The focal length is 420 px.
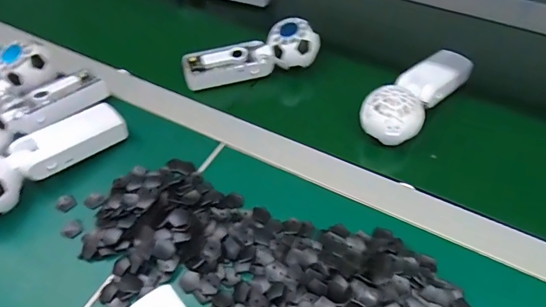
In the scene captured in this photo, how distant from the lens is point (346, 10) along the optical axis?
1.996 ft

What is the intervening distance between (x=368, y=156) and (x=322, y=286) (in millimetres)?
189

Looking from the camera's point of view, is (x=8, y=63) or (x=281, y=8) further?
(x=281, y=8)

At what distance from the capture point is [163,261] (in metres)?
0.37

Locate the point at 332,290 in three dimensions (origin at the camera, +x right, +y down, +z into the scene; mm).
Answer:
(49, 113, 343)

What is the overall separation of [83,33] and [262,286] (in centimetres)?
165.8

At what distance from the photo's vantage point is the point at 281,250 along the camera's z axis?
37.0cm

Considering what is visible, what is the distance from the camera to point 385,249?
36.9 cm

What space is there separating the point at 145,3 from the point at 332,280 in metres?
1.76

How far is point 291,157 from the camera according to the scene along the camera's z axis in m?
0.60

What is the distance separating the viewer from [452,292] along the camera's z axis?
0.34 m

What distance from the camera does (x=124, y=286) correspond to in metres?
0.36

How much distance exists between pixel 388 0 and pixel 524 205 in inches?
13.48

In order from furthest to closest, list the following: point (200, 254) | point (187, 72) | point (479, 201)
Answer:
1. point (187, 72)
2. point (479, 201)
3. point (200, 254)

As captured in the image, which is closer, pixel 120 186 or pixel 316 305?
pixel 316 305

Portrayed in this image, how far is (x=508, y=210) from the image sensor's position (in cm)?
44.3

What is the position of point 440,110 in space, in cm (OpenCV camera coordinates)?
(19.8, -5.0, 49.1)

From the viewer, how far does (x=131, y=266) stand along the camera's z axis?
14.60 inches

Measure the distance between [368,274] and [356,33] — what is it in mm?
391

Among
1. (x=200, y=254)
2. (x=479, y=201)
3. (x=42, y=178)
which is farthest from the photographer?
(x=479, y=201)

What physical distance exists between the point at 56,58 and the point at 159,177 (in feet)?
0.70

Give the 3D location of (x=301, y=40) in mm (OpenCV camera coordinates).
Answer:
(35, -140, 518)
